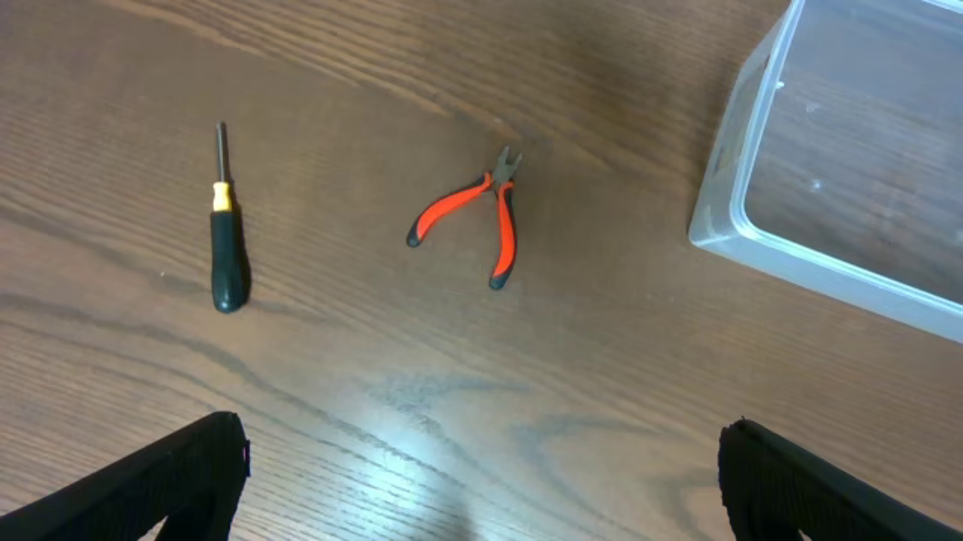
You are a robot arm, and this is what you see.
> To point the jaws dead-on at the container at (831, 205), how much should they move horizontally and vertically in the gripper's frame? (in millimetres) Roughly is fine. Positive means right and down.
(273, 49)
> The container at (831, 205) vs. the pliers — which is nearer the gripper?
pliers
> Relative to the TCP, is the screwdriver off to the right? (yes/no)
no
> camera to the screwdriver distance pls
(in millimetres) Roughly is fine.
360
